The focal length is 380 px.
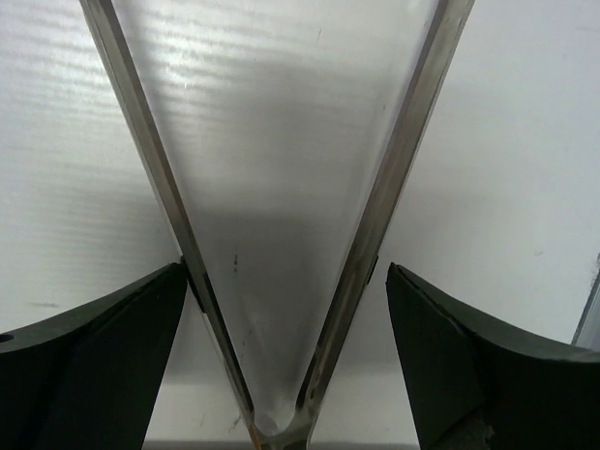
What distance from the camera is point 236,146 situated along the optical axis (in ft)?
0.456

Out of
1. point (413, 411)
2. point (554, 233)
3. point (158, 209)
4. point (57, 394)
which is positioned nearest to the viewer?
point (57, 394)

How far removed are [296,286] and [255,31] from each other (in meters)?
0.098

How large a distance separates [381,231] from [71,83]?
12.5 cm

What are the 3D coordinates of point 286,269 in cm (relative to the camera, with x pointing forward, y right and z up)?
(15.7, -0.5, -1.8)

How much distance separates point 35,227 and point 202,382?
93 millimetres

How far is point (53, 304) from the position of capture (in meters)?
0.147

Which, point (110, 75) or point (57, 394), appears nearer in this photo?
point (57, 394)

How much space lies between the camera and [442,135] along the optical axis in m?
0.149

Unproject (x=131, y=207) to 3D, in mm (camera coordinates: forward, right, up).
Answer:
(140, -63, 6)

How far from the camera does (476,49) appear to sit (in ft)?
0.461

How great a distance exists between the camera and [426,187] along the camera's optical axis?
15.5cm

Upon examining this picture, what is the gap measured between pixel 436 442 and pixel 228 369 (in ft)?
0.325

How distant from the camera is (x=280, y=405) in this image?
0.585ft

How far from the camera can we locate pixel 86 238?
0.464ft

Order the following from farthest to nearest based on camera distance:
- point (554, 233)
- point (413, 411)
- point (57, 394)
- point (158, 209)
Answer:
point (554, 233), point (158, 209), point (413, 411), point (57, 394)

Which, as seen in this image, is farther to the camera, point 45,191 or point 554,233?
point 554,233

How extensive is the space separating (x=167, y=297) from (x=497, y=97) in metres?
0.145

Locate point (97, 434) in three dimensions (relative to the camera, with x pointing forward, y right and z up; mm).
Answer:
(86, -47, -48)

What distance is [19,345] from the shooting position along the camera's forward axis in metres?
0.068

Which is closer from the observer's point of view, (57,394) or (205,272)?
(57,394)

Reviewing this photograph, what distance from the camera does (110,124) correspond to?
0.428ft

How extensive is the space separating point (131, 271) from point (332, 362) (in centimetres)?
9.7
